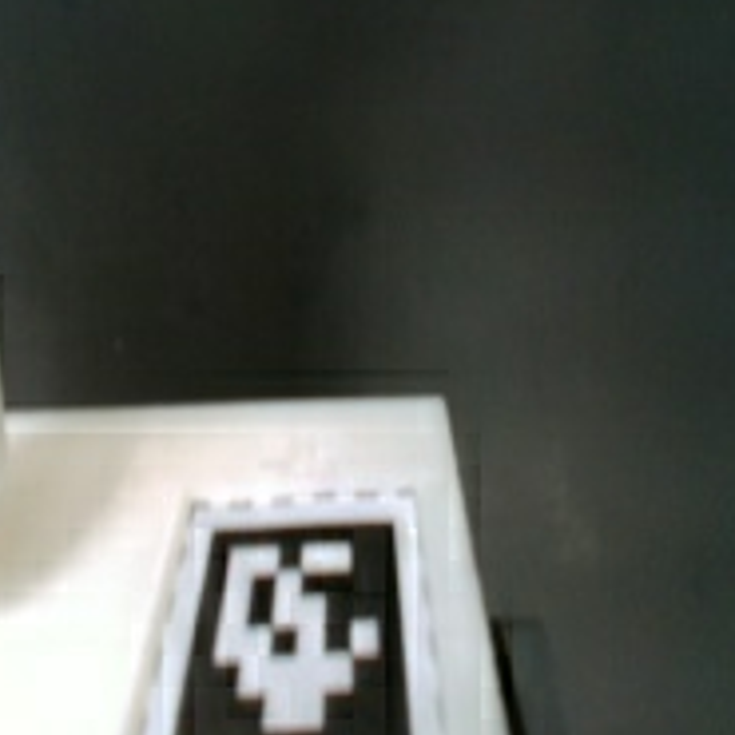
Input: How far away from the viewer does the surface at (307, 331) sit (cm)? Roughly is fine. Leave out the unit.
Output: 13
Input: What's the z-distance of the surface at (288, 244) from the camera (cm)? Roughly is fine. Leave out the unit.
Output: 13
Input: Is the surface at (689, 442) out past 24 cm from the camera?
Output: no
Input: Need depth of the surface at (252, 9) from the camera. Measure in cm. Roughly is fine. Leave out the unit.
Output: 12
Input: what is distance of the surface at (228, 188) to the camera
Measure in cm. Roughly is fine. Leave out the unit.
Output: 13
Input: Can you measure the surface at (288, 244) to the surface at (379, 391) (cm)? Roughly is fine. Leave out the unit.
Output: 3
